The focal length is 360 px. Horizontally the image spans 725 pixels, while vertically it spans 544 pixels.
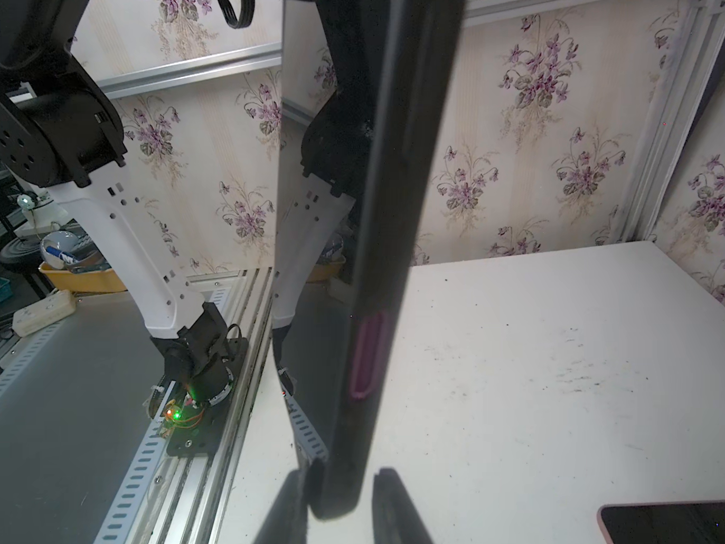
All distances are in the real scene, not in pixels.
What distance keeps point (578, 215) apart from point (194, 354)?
743 millimetres

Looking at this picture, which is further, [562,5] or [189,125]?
[189,125]

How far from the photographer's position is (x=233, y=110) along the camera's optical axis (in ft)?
2.052

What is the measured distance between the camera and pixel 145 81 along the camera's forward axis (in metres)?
0.568

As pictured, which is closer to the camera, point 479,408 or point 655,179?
point 479,408

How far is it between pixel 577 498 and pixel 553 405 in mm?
107

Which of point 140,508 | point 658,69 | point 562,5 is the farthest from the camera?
point 658,69

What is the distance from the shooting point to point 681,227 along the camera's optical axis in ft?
2.184

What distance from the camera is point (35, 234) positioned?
1060mm

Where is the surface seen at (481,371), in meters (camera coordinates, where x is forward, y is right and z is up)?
(0.522, 0.169, -0.134)

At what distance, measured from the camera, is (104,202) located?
343 mm

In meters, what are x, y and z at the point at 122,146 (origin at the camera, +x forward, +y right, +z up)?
(0.358, -0.252, 0.123)

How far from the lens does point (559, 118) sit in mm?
651

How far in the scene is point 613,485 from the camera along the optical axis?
392 mm

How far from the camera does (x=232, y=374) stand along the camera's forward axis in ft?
1.826

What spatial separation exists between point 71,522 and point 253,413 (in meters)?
0.244

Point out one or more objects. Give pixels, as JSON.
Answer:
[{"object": "softer case", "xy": [405, 133]}]

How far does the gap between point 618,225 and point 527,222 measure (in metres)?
0.174
